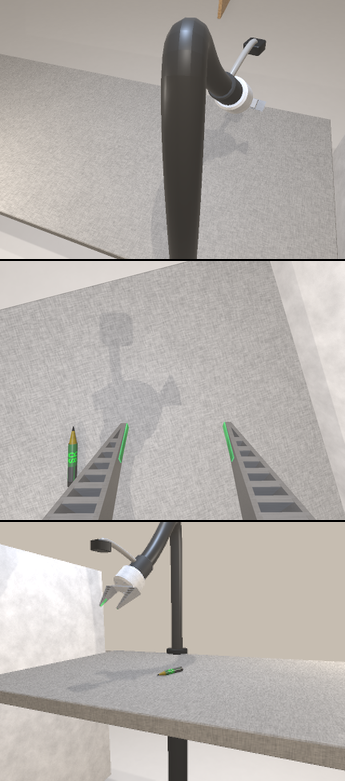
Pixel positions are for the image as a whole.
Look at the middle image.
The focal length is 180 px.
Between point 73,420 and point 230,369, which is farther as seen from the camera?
point 230,369

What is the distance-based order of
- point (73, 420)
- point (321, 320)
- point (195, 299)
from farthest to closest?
point (321, 320), point (195, 299), point (73, 420)

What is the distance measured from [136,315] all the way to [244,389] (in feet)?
0.770

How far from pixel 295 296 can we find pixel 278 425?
0.281m

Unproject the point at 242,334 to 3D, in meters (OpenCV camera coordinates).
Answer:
(0.128, -0.103, 0.329)

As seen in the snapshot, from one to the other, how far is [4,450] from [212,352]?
0.383 meters

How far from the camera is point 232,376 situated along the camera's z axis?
328 mm

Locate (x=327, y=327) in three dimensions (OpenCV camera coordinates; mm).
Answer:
(296, -122, 342)

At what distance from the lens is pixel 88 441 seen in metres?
0.301

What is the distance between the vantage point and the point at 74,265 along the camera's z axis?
36.67 inches

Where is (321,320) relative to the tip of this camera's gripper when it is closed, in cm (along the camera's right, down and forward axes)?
(28.8, -16.2, 21.3)

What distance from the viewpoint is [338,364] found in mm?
343

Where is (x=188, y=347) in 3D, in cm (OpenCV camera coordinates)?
(2.9, -7.6, 31.9)

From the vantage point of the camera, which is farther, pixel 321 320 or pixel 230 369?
pixel 321 320

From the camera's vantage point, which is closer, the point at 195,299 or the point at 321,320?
the point at 195,299

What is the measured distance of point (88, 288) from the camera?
0.300 m

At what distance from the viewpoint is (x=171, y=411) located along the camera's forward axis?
31.6cm

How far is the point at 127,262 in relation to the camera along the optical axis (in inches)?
37.82

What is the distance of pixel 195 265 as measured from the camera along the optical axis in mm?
319

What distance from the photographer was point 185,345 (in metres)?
0.318

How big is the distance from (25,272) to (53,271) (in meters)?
0.135

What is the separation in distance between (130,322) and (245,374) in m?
0.227

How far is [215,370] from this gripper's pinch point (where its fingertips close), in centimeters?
21.3

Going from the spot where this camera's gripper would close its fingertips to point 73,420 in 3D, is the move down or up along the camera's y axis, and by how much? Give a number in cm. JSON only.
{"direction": "down", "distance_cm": 2.5}

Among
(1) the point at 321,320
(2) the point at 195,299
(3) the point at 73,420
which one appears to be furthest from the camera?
(1) the point at 321,320

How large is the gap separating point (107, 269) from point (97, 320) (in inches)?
33.94
